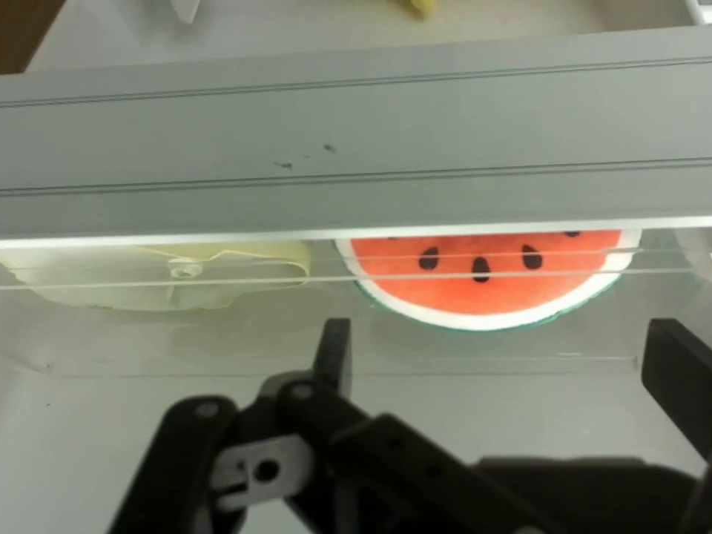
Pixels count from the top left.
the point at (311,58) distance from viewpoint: 217 mm.
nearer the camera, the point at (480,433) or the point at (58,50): The point at (480,433).
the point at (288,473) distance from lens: 118 mm.
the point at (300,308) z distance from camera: 329 mm.
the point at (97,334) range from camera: 332 mm.
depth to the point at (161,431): 105 mm.
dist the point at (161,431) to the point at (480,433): 208 mm.
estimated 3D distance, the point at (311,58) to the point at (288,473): 161 mm.
